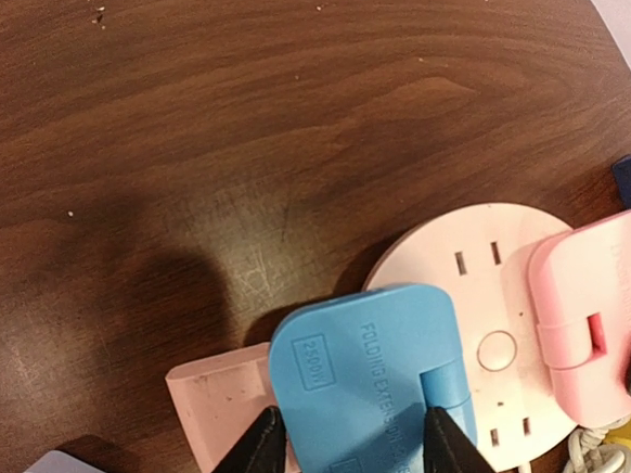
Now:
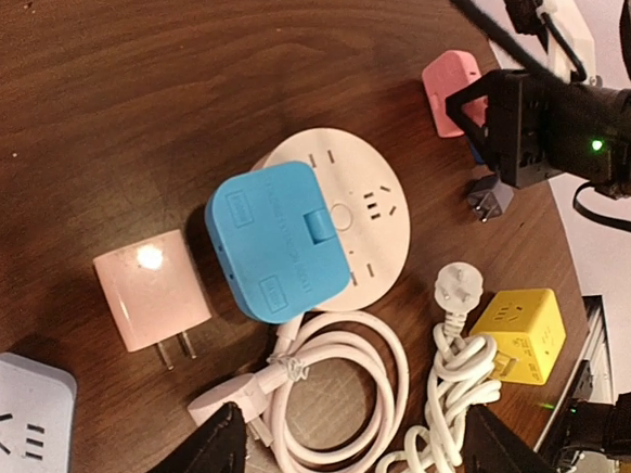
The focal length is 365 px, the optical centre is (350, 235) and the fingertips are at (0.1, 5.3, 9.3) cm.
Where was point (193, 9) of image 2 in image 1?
[311, 27]
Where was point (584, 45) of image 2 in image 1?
out of view
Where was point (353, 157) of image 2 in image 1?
[533, 256]
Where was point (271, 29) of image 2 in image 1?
[411, 59]
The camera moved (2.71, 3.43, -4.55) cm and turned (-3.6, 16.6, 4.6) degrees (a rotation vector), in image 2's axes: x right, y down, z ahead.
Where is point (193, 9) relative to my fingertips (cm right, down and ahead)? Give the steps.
Same point in image 1: (311, 27)
Lens distortion: too large to triangulate
Depth by eye ≈ 18.5 cm
Right of the camera ≈ -9.9 cm
Down from the camera ≈ -14.2 cm
From the fingertips = (right, down, depth) − fingertips = (-9.9, -14.2, 18.5) − (0.1, 5.3, 9.3) = (-10.0, -19.5, 9.2) cm
Is that point where the fingertips would close? no
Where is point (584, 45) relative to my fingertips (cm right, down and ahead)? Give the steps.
Same point in image 1: out of view, so can't triangulate
Depth by eye ≈ 16.1 cm
Right of the camera ≈ 13.5 cm
Down from the camera ≈ -10.9 cm
From the fingertips = (right, down, depth) − fingertips = (13.5, -10.9, 16.1) − (0.1, 5.3, 9.3) = (13.4, -16.2, 6.8) cm
Is that point where the fingertips would close? no
